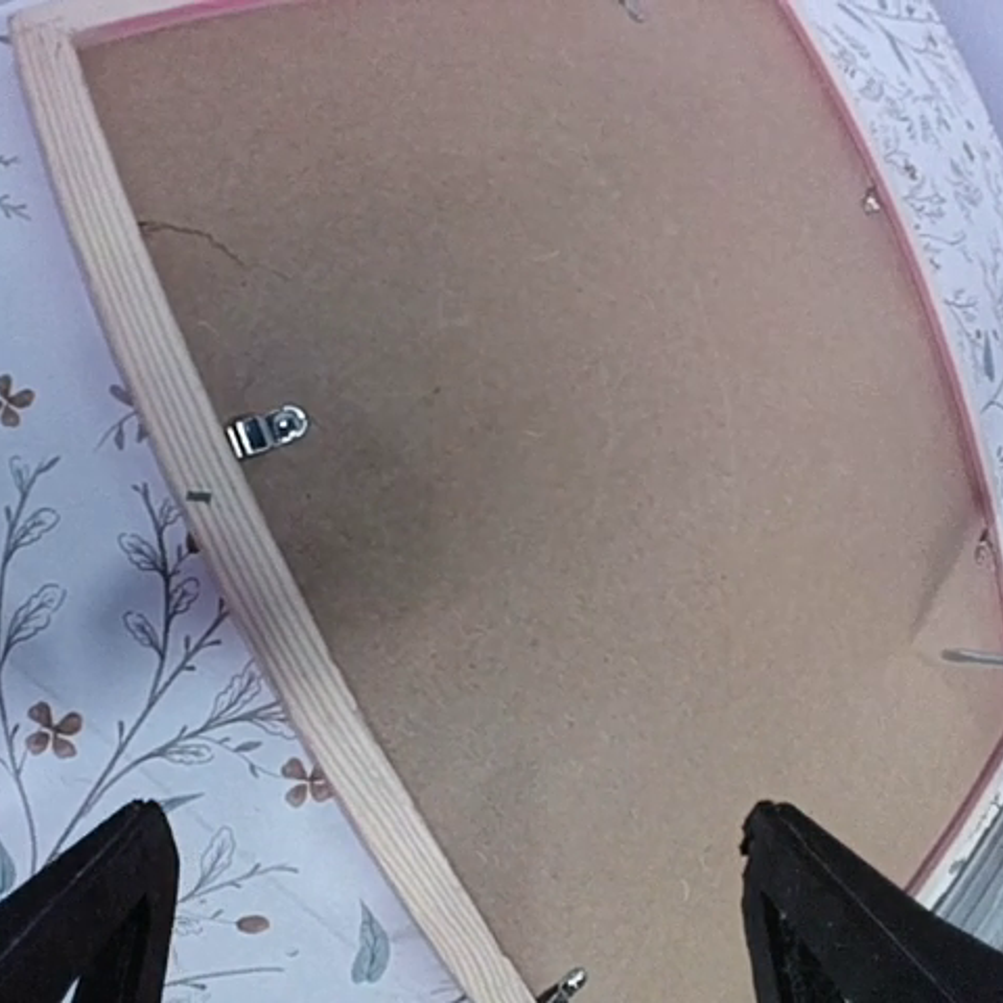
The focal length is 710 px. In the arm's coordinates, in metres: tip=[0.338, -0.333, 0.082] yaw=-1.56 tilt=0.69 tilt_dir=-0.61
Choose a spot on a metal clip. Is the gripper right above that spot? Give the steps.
Metal clip: pixel (255, 433)
Where the gripper would land: (340, 755)
Error right in the image ~ -0.018 m
Error up in the image ~ 0.070 m
Image right, in the arm's axes = (cos(yaw), sin(yaw)) = (cos(-1.56), sin(-1.56)) = (0.011, -1.000)
Image up, in the arm's axes = (-sin(yaw), cos(yaw)) = (1.000, 0.011)
Move = error right * image right + error up * image up = -0.018 * (0.011, -1.000) + 0.070 * (1.000, 0.011) = (0.070, 0.019) m
Target = tip + move = (0.338, -0.333) + (0.070, 0.019) = (0.408, -0.314) m
Length of the move = sqrt(0.070**2 + 0.019**2) = 0.073 m
Lined up (within 0.02 m)? 0.073 >= 0.02, so no
